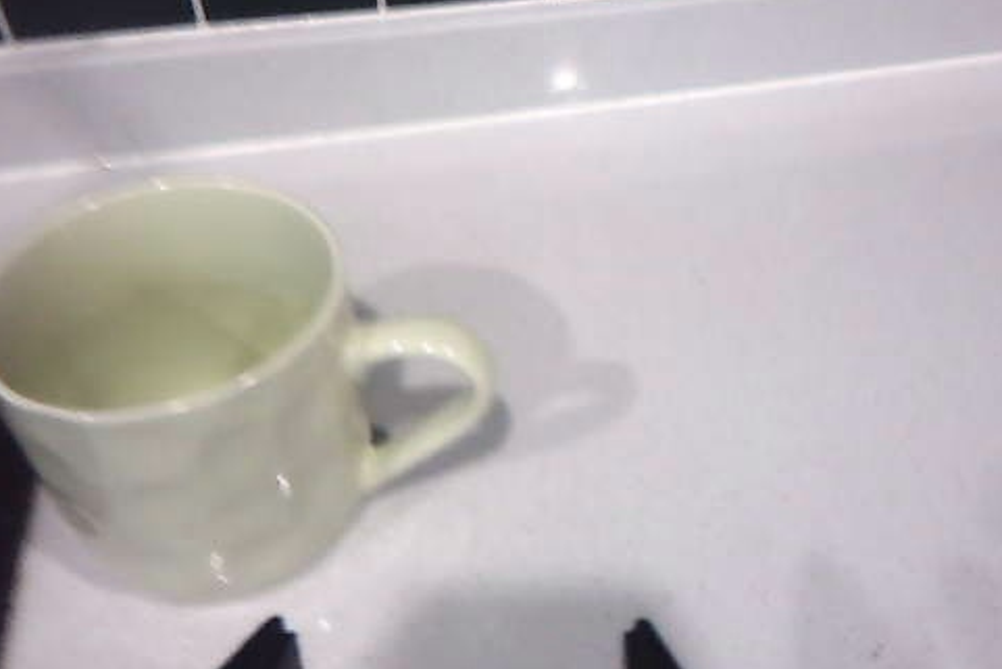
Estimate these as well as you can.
[request] How much is the width of the mug, in cm? Reply in plain English.
[reply] Side to side, the width of the mug is about 9.0 cm.
